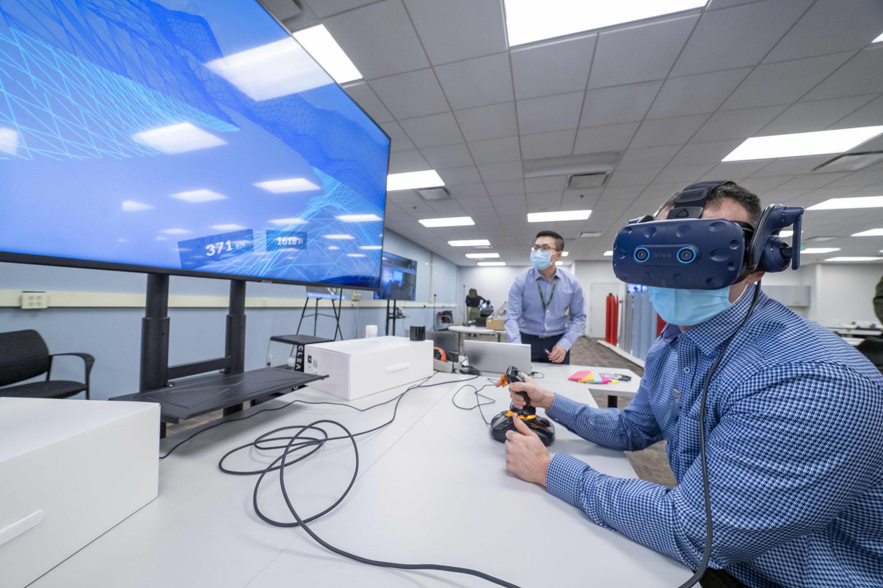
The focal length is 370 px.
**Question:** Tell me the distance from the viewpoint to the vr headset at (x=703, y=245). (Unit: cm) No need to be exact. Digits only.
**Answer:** 50

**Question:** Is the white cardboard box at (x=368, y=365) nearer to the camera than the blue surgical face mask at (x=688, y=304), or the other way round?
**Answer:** blue surgical face mask

